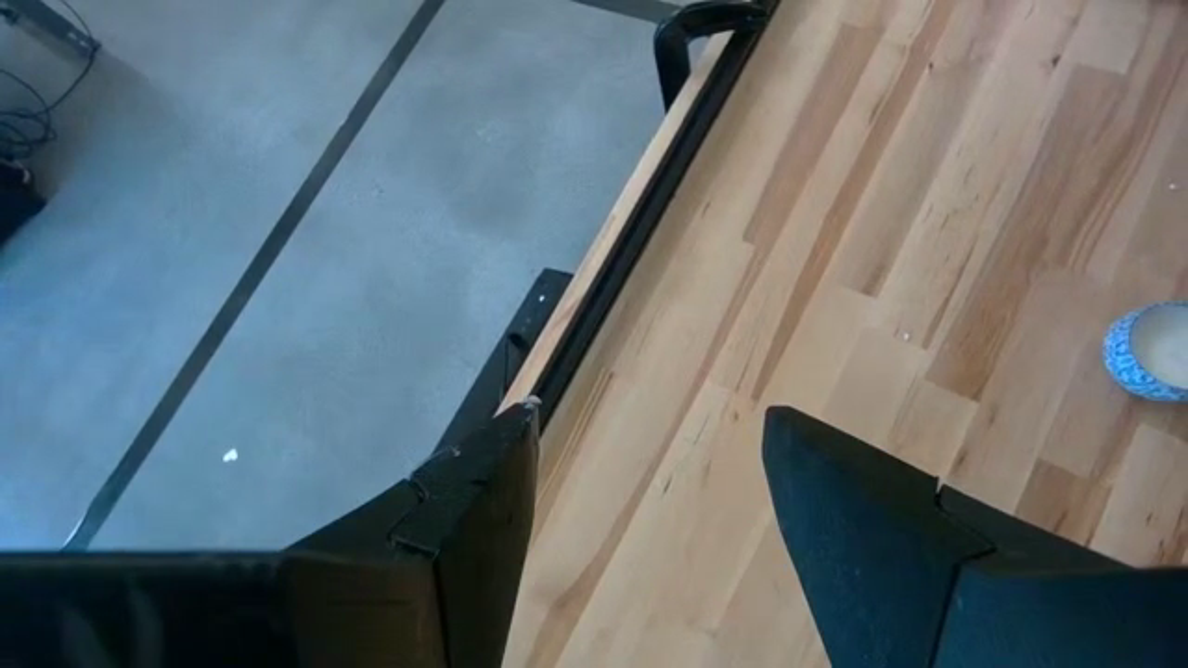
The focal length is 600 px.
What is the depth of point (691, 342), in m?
0.482
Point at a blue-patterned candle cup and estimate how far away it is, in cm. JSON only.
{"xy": [1144, 349], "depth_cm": 37.9}
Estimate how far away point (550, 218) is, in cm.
157.0
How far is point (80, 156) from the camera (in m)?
2.127
